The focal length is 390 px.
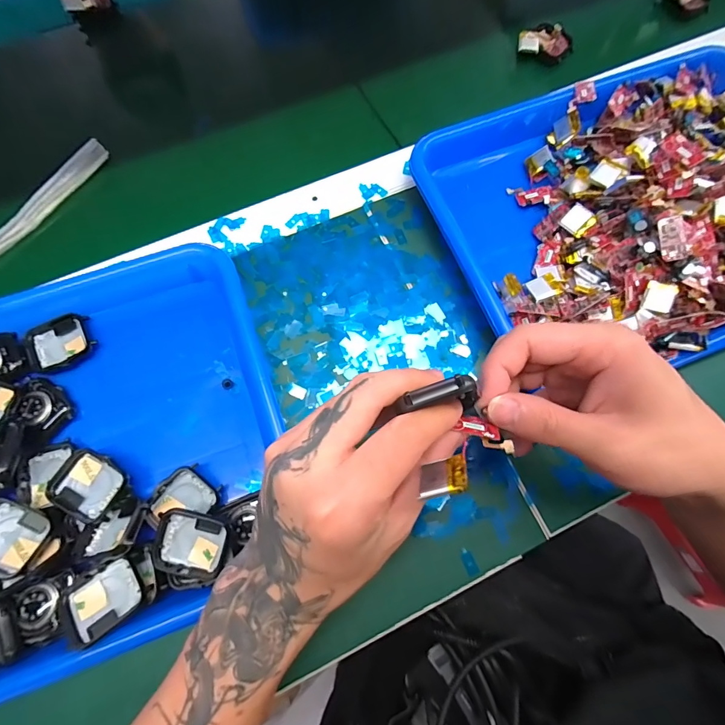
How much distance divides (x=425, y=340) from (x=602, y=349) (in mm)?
143

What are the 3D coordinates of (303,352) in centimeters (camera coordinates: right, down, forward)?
(-4.7, -0.8, 30.8)

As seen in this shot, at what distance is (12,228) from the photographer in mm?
337

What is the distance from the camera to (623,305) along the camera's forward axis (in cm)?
28.2

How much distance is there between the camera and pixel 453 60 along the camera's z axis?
39.2 cm

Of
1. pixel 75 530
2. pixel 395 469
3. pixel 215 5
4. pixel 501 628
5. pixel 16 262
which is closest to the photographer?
pixel 395 469

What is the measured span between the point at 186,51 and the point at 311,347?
939mm

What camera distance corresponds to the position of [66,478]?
261mm

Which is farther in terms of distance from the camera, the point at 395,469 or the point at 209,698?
the point at 209,698

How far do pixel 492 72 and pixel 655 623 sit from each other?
534 millimetres

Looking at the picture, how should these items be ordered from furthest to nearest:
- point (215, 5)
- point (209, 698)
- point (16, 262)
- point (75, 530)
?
point (215, 5), point (16, 262), point (75, 530), point (209, 698)

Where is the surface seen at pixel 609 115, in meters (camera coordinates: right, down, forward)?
(0.222, -0.222, 0.352)

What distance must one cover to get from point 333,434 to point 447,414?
0.056 metres

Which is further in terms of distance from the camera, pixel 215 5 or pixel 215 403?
pixel 215 5

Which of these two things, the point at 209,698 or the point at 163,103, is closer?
the point at 209,698

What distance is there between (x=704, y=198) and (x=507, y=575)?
1.089 feet

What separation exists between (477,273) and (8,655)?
378 mm

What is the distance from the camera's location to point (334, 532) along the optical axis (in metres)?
0.143

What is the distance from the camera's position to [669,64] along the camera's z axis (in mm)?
353

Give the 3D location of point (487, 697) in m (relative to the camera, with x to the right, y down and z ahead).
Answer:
(0.089, 0.239, 0.278)

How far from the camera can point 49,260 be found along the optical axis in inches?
14.59

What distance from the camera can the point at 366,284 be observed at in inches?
12.76

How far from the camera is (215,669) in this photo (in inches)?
7.12
